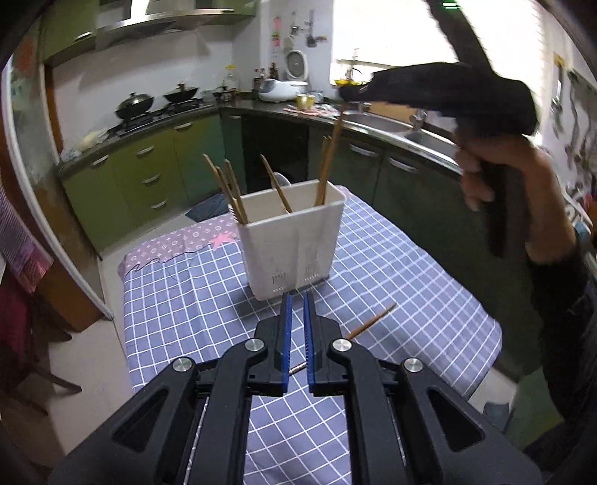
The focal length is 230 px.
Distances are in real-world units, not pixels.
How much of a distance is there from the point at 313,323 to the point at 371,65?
164.0 cm

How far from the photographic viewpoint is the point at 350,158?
94.8 centimetres

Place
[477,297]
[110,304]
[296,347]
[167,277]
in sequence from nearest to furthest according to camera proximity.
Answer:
[296,347] → [167,277] → [477,297] → [110,304]

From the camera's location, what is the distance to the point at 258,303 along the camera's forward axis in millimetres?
353

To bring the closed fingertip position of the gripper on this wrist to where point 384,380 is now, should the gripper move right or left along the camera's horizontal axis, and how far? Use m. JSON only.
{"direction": "right", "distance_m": 0.029}

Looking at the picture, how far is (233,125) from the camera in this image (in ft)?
4.739

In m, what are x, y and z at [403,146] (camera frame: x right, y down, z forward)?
(0.403, -0.369, 0.744)

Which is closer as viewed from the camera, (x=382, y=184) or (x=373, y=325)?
(x=373, y=325)

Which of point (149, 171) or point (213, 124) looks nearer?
point (149, 171)

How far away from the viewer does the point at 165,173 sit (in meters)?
1.425

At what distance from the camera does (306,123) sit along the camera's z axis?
1006 mm

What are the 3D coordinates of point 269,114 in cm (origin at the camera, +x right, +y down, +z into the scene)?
(-15.2, -72.8, 114.0)

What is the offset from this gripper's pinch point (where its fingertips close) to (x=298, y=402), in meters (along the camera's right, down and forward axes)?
(0.003, 0.166, 0.110)

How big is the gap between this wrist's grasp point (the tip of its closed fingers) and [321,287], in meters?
0.254

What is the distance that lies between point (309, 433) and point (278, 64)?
2.142 metres

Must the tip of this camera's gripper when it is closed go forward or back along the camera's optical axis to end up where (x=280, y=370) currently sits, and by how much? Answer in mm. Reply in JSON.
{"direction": "back", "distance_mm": 65}

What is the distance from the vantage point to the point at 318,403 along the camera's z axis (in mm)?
240

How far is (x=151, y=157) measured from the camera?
127.4cm

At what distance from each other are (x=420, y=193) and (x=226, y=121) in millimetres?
1406

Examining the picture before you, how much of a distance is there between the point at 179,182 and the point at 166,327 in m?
1.555

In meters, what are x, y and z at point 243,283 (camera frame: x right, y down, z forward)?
(-0.090, 0.066, 0.381)

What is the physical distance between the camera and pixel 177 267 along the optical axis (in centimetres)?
40.0

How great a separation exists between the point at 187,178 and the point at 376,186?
1393mm

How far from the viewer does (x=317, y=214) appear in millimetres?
275

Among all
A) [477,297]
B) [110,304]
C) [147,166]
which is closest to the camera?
[477,297]

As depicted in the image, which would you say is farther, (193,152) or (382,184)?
(193,152)

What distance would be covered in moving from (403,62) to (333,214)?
139.6 cm
